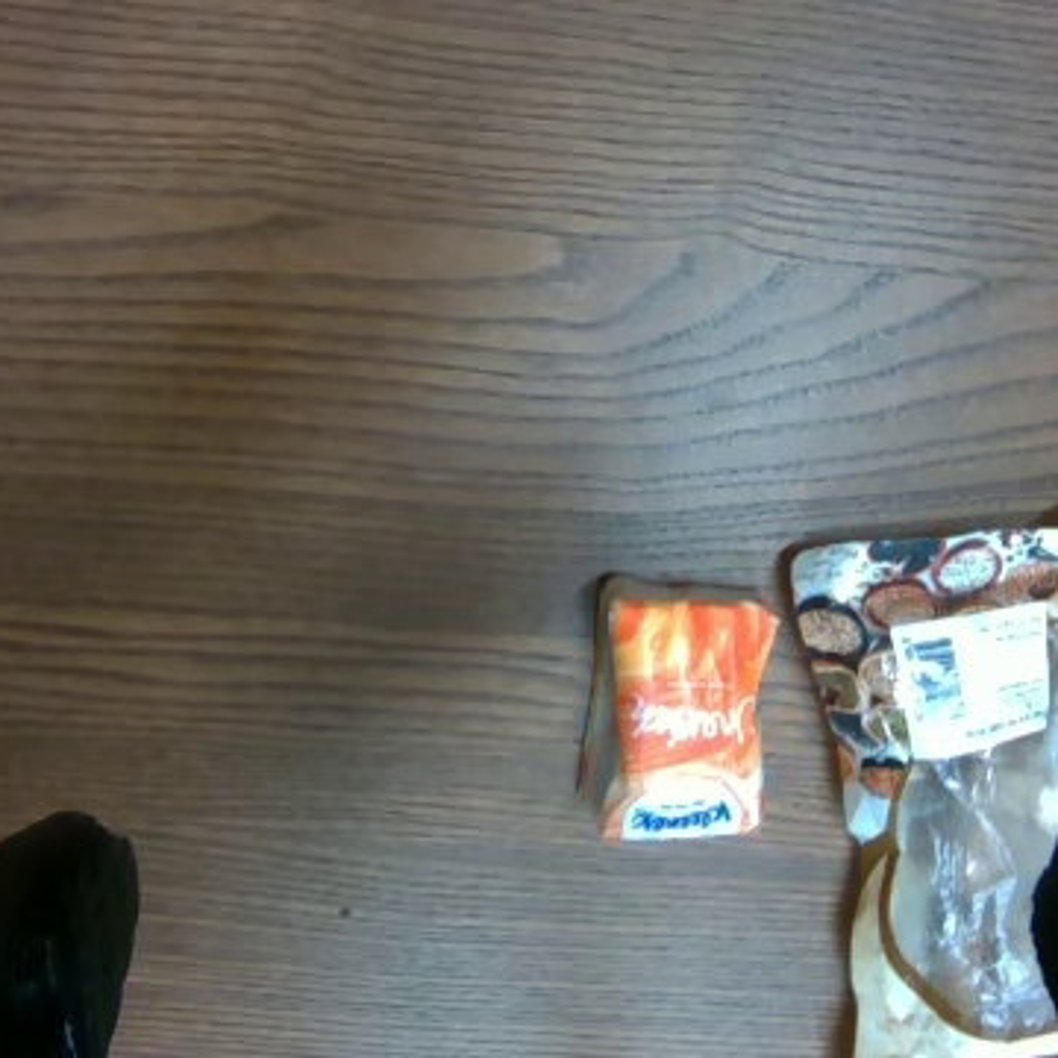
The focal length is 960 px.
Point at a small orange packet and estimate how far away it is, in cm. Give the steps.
Location: (680, 636)
Endpoints: (666, 838), (689, 586)
Size in the image = sqrt((689 - 666)^2 + (838 - 586)^2) = 253 px
True size: about 7.5 cm
Distance = focal length * true size / size in the image = 960 * 7.5 / 253 = 28.5 cm
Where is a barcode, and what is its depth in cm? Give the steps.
Location: (936, 659)
Endpoints: (929, 642), (944, 717)
Size in the image = sqrt((944 - 929)^2 + (717 - 642)^2) = 76 px
True size: about 2.3 cm
Distance = focal length * true size / size in the image = 960 * 2.3 / 76 = 29.1 cm
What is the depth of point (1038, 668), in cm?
28.7
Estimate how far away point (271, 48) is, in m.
0.27
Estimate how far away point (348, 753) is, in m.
0.30
